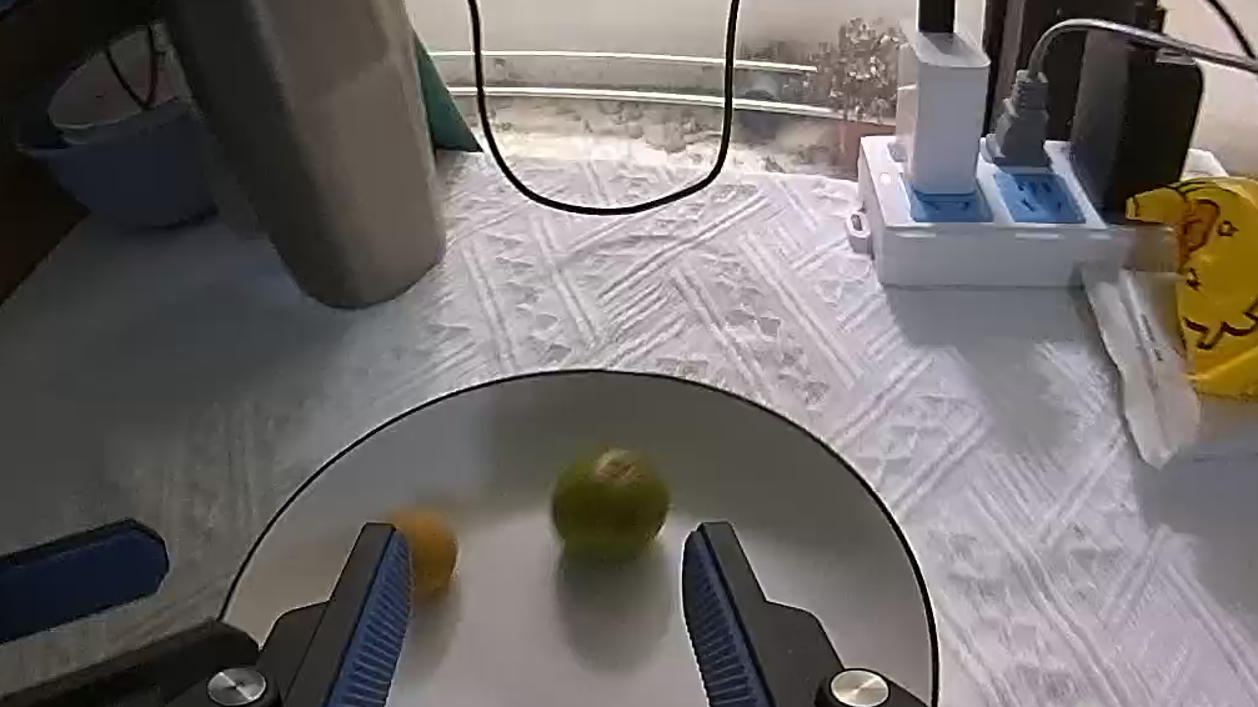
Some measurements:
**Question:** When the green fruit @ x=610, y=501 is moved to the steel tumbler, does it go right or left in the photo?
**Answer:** Left

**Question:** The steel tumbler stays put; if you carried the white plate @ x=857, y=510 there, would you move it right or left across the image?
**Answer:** Left

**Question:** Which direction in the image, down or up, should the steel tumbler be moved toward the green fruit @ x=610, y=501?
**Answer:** Down

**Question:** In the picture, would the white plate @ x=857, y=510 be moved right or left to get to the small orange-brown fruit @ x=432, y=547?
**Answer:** Left

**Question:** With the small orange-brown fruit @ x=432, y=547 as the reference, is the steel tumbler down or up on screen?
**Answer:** Up

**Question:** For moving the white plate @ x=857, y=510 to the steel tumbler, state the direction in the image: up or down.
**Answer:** Up

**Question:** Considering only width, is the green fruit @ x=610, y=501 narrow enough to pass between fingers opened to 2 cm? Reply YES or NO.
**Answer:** NO

